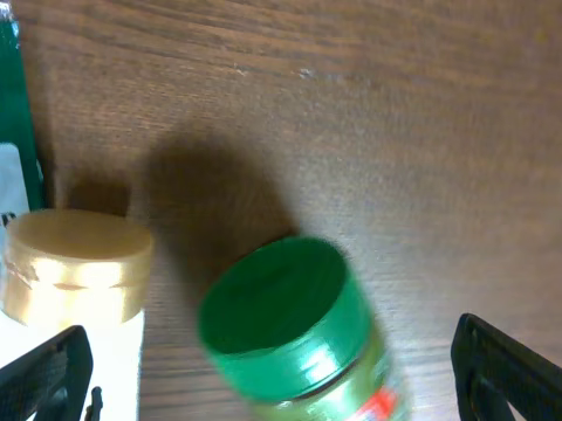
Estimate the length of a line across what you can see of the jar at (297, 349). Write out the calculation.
Actual span ≈ 5.8 cm
Edges: (228, 380), (372, 316)
Span in pixels = sqrt((372 - 228)^2 + (380 - 316)^2) = 158 px
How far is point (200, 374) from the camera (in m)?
0.20
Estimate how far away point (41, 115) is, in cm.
13.9
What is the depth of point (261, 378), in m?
0.13
